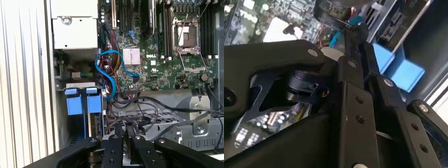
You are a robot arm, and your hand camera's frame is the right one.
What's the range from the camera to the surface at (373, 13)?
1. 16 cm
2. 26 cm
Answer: 2.
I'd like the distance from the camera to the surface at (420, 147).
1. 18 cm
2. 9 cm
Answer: 2.
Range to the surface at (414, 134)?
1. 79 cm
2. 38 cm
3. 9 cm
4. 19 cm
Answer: 3.
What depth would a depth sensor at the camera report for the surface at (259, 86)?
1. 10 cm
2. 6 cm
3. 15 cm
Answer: 1.
